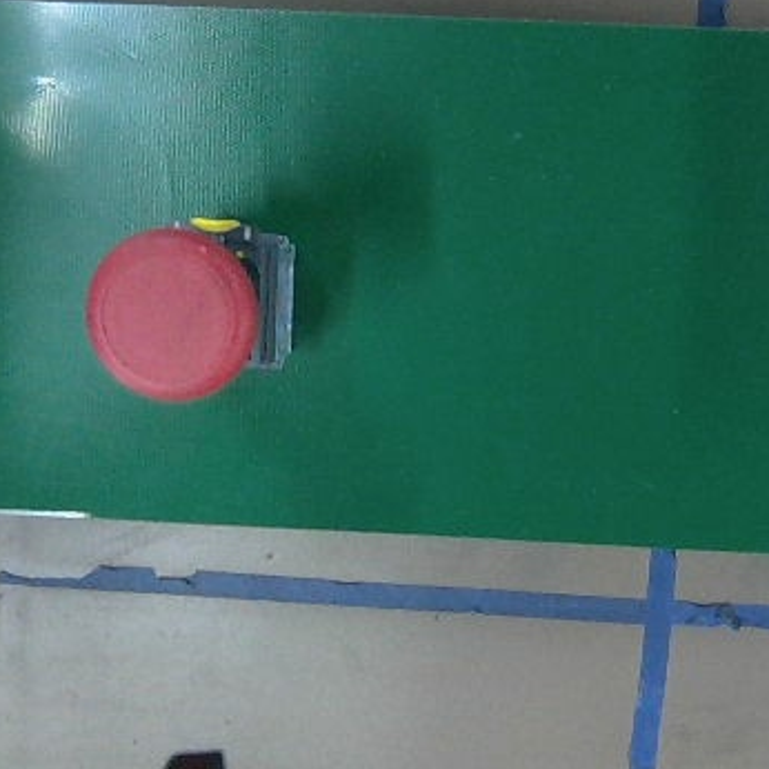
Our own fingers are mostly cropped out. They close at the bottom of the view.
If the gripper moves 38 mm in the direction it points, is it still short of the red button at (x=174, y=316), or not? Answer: Yes.
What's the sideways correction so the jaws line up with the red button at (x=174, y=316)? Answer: Left by 77 mm.
